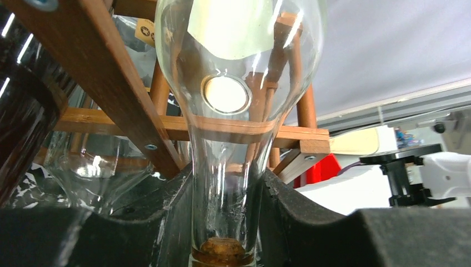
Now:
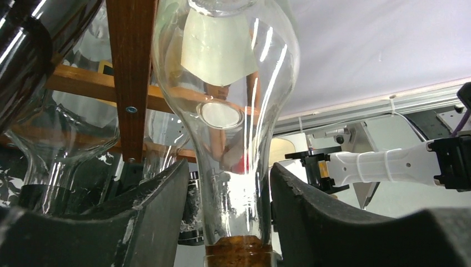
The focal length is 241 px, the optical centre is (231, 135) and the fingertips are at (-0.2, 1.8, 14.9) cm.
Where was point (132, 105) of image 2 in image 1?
[150, 143]
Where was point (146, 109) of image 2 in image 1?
[169, 144]
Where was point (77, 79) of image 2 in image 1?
[90, 122]
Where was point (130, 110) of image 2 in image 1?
[150, 148]
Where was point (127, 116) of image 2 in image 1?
[151, 152]
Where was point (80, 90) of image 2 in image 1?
[96, 130]
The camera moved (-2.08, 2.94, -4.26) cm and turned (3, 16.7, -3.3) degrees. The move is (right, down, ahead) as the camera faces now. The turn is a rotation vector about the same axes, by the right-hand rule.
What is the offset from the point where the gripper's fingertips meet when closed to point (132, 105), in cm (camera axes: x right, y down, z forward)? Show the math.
Match in image 1: (150, 143)
Lens distortion: small
With the camera's turn undone = (150, 143) rotated by (-3, -16.7, 3.3) degrees = (59, 150)
Disparity in x = 59 - 132 = -73 px
Pixels from centre = 59 - 231 = -172 px
Depth = (focal length * move right - pixels from centre * move ahead) / disparity = (241 * (-2.08) - (-172) * (-4.26)) / (-73) = (-501.28 - 732.72) / (-73) = -1234 / (-73) = 16.9 cm
Right of the camera = (x - centre x) * depth / focal length = (132 - 231) * 16.9 / 241 = -6.9 cm
Down from the camera = (y - centre y) * depth / focal length = (105 - 135) * 16.9 / 241 = -2.1 cm
From the fingertips = (right, down, depth) - fingertips = (-6.9, -2.1, 16.9) - (-0.2, 1.8, 14.9) = (-6.7, -3.9, 2.0) cm
Is that point where the fingertips would close? no
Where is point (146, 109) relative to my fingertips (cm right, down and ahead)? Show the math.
Match in image 1: (169, 144)
Lens distortion: small
With the camera's turn undone = (169, 144) rotated by (-3, -16.7, 3.3) degrees = (84, 152)
Disparity in x = 84 - 146 = -62 px
Pixels from centre = 84 - 231 = -147 px
Depth = (focal length * move right - pixels from centre * move ahead) / disparity = (241 * (-2.08) - (-147) * (-4.26)) / (-62) = (-501.28 - 626.22) / (-62) = -1127.5 / (-62) = 18.2 cm
Right of the camera = (x - centre x) * depth / focal length = (146 - 231) * 18.2 / 241 = -6.4 cm
Down from the camera = (y - centre y) * depth / focal length = (109 - 135) * 18.2 / 241 = -2.0 cm
From the fingertips = (right, down, depth) - fingertips = (-6.4, -2.0, 18.2) - (-0.2, 1.8, 14.9) = (-6.2, -3.8, 3.3) cm
Is that point where the fingertips would close? no
